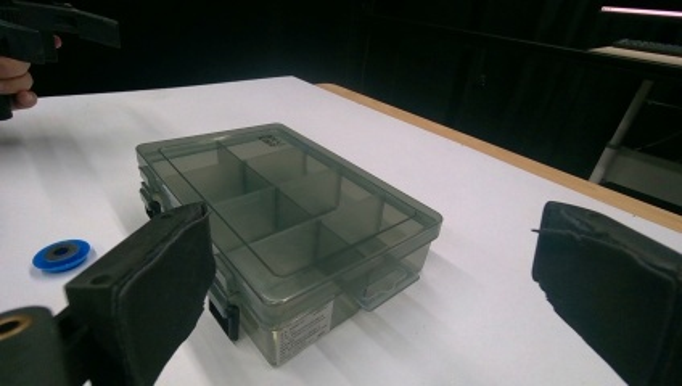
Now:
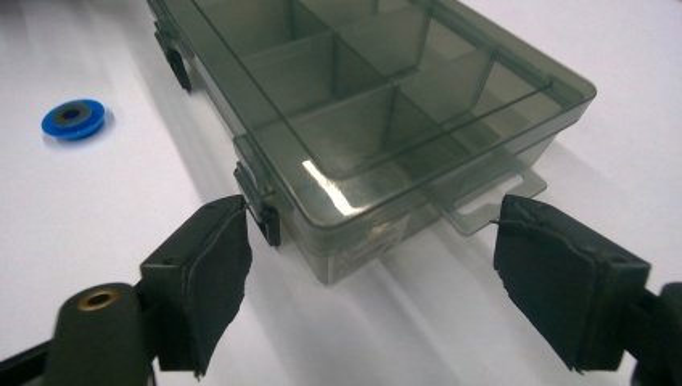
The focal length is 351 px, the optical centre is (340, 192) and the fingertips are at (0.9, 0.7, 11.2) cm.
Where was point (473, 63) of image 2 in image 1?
[371, 203]
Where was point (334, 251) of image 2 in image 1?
[280, 326]
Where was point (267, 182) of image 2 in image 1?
[233, 285]
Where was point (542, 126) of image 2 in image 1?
[415, 238]
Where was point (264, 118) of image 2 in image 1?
[233, 244]
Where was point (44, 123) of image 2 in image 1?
[35, 258]
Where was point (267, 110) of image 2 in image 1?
[234, 238]
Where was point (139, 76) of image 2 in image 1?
[117, 220]
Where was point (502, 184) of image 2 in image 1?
[393, 278]
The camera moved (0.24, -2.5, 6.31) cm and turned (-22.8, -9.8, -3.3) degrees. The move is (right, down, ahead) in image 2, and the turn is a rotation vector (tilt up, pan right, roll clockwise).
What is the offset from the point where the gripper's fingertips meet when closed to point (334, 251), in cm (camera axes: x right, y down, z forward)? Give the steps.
In image 1: (280, 326)
Lens distortion: small
Without the rotation = (280, 326) rotated by (22.8, 9.8, 3.3) degrees = (340, 178)
Shift in y = 178 − 251 = -73 px
Pixels from centre = 178 − 192 = -14 px
Depth = (focal length × move down − pixels from centre × move ahead) ÷ shift = (351 × (-2.5) − (-14) × 6.31) ÷ (-73) = (-877.5 − (-88.34)) ÷ (-73) = -789.16 ÷ (-73) = 10.8 cm
Right of the camera = (x − centre x) × depth ÷ focal length = (334 − 340) × 10.8 ÷ 351 = -0.2 cm
Down from the camera = (y − centre y) × depth ÷ focal length = (251 − 192) × 10.8 ÷ 351 = 1.8 cm
From the fingertips = (right, down, depth) − fingertips = (-0.2, 1.8, 10.8) − (0.9, 0.7, 11.2) = (-1.1, 1.1, -0.4) cm
Between the fingers? yes
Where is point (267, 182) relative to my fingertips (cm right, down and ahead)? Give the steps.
In image 1: (233, 285)
Lens distortion: small
Without the rotation = (233, 285) rotated by (22.8, 9.8, 3.3) degrees = (297, 138)
Shift in y = 138 − 182 = -44 px
Pixels from centre = 138 − 192 = -54 px
Depth = (focal length × move down − pixels from centre × move ahead) ÷ shift = (351 × (-2.5) − (-54) × 6.31) ÷ (-44) = (-877.5 − (-340.74)) ÷ (-44) = -536.76 ÷ (-44) = 12.2 cm
Right of the camera = (x − centre x) × depth ÷ focal length = (267 − 340) × 12.2 ÷ 351 = -2.5 cm
Down from the camera = (y − centre y) × depth ÷ focal length = (182 − 192) × 12.2 ÷ 351 = -0.3 cm
From the fingertips = (right, down, depth) − fingertips = (-2.5, -0.3, 12.2) − (0.9, 0.7, 11.2) = (-3.4, -1.0, 1.0) cm
Between the fingers? maybe
